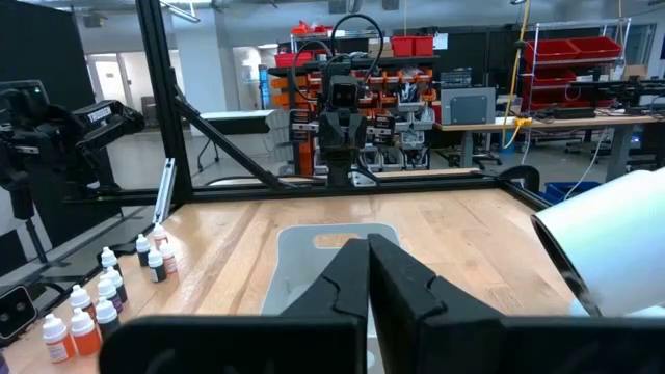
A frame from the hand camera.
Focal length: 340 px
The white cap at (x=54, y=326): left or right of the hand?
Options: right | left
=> left
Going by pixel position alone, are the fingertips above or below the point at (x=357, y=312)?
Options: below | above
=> above
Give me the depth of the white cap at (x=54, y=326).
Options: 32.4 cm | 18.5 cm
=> 32.4 cm
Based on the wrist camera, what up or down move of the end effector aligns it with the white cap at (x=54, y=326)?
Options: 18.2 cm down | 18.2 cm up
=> 18.2 cm down
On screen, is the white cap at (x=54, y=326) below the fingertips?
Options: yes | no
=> yes
